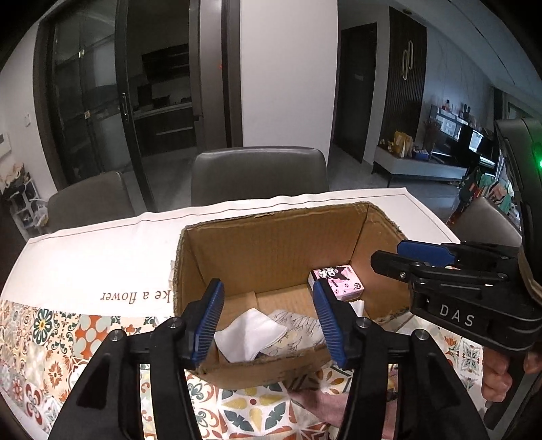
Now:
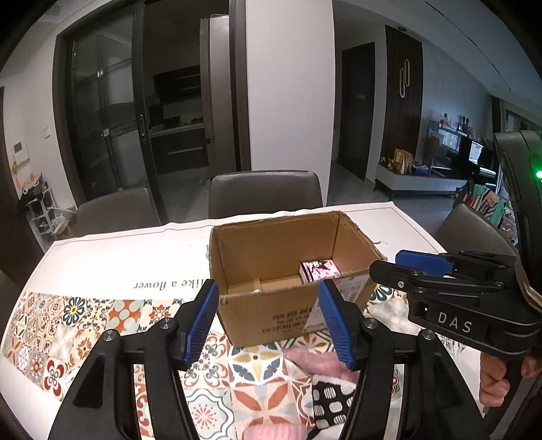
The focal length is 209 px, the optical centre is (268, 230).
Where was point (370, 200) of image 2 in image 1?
[369, 183]
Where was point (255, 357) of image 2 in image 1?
[253, 402]
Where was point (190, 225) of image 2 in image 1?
[168, 214]
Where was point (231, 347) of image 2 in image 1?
[220, 389]
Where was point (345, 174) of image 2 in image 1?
[340, 154]
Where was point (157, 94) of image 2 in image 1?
[145, 74]
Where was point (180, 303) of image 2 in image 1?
[153, 323]
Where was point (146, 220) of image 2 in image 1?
[117, 210]
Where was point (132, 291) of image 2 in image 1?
[99, 304]
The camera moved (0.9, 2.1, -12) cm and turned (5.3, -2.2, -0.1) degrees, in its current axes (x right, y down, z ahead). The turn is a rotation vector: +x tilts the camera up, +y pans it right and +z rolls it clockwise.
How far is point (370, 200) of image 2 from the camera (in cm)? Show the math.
Same point in image 1: (369, 183)
Lens distortion: too large to triangulate
Estimated depth ≈ 227.7 cm
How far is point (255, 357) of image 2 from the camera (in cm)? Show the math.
Same point in image 1: (253, 402)
Lens distortion: too large to triangulate
Estimated depth ≈ 29.0 cm
